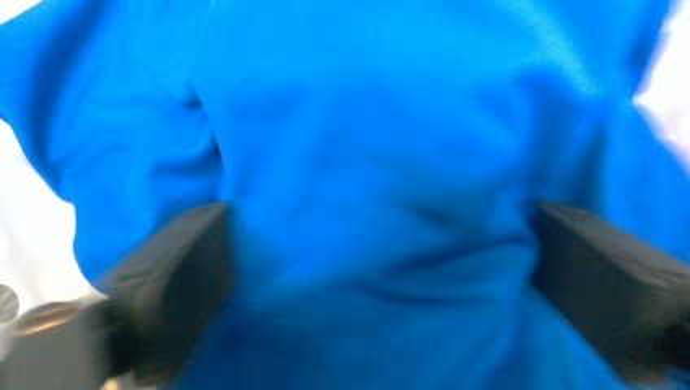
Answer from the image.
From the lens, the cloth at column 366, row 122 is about 0.084 m away.
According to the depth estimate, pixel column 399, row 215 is 0.086 m from the camera.
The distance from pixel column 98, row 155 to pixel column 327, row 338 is 0.072 m.
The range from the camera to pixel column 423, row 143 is 0.084 m.
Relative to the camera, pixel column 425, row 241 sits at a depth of 0.087 m.
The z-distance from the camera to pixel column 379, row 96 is 0.083 m.
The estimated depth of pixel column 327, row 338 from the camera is 0.088 m.
